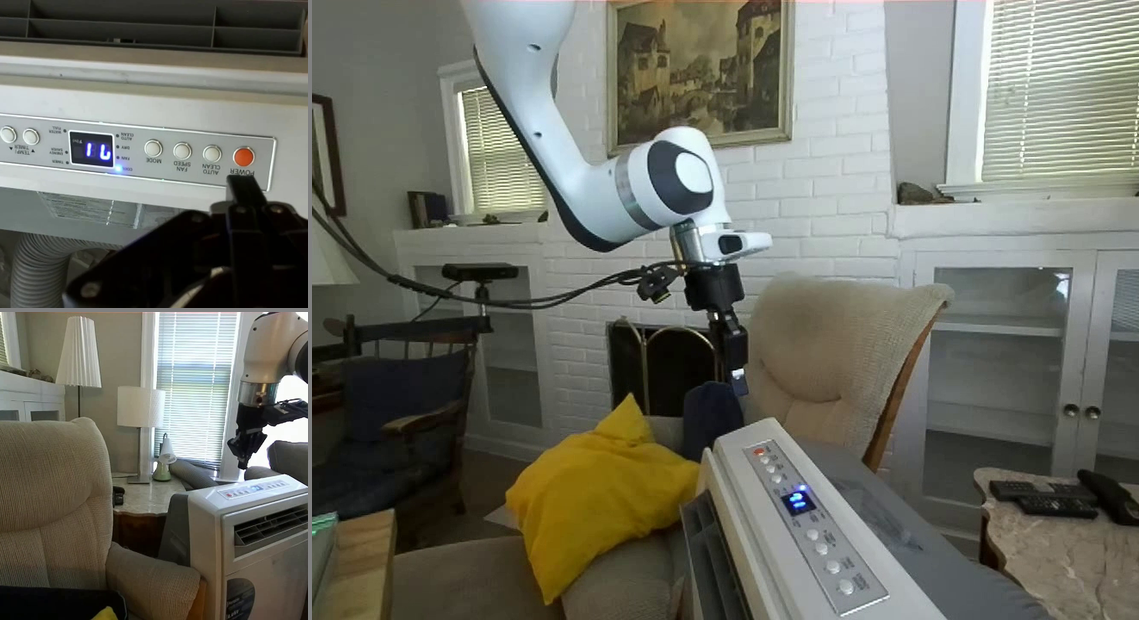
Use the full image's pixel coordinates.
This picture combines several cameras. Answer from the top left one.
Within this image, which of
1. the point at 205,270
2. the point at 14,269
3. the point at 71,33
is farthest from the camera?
the point at 14,269

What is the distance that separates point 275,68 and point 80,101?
0.541ft

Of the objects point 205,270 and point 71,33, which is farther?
point 71,33

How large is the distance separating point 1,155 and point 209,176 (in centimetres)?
19.7

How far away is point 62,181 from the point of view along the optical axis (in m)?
0.305

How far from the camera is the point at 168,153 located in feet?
0.891

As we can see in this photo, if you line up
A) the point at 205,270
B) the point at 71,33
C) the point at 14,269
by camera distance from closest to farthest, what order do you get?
1. the point at 205,270
2. the point at 71,33
3. the point at 14,269

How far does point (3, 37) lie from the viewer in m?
0.335

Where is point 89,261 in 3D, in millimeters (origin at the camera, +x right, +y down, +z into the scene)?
(-293, 493, 1473)

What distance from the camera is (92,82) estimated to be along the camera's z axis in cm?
28.1

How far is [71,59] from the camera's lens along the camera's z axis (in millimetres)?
278

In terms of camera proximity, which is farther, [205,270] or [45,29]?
[45,29]

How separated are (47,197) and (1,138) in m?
0.082

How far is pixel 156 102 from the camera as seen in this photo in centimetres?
26.1

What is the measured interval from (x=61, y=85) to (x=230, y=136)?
0.152 metres

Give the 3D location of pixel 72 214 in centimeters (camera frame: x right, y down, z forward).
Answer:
(-9.3, 6.9, 37.2)

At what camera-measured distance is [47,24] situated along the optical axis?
0.331 meters

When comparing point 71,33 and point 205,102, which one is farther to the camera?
point 71,33

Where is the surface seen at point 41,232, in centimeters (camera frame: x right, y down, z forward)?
(-14.6, 10.4, 42.8)

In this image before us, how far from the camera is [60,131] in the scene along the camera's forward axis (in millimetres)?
289

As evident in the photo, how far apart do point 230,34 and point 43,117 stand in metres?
0.187

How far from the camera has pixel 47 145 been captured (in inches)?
11.69

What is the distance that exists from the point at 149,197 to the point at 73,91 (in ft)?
0.374
